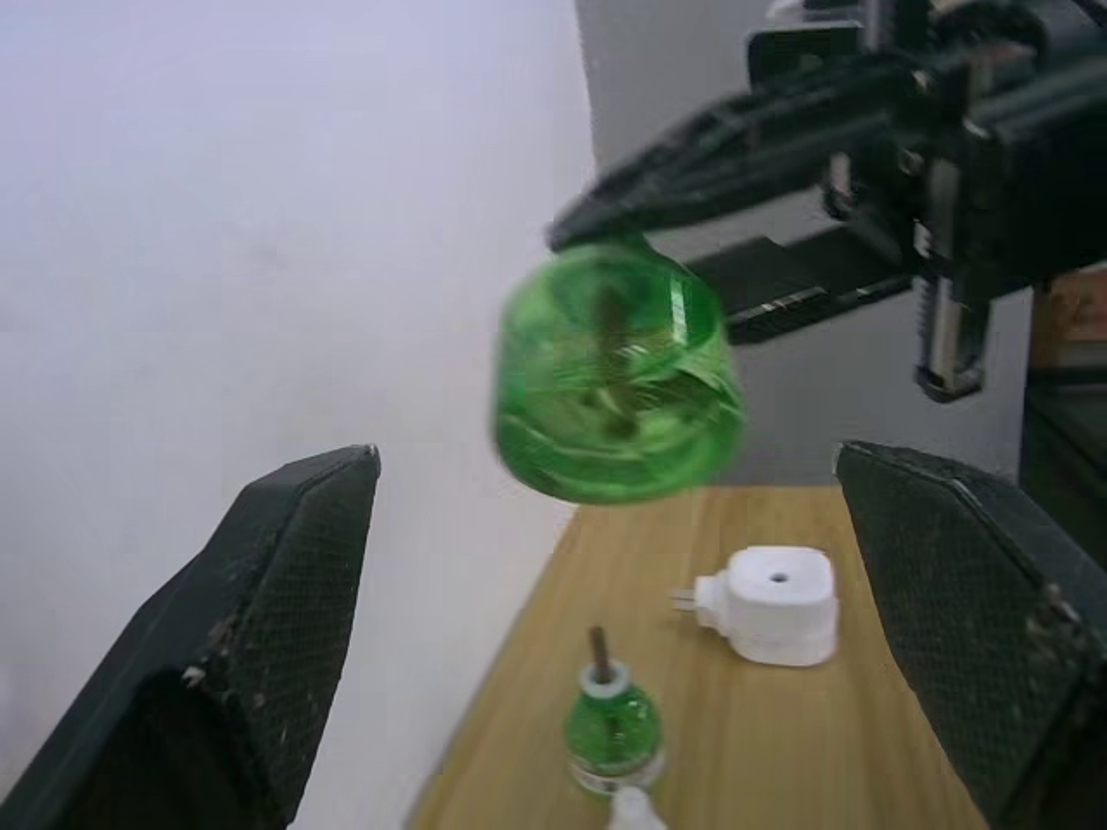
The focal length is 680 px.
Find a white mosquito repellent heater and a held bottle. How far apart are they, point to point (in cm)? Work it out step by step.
White mosquito repellent heater: at (770, 606), depth ~ 35.3 cm
Held bottle: at (614, 370), depth ~ 11.7 cm
Offset in the image plane ~ 15.2 cm
Depth offset = 35.3 - 11.7 = 23.6 cm
Total distance = sqrt(offset in the image plane**2 + depth offset**2) = sqrt(15.2**2 + 23.6**2) = 28.1 cm
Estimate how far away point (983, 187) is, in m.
0.12
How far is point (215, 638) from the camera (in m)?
0.06
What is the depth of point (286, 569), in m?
0.07
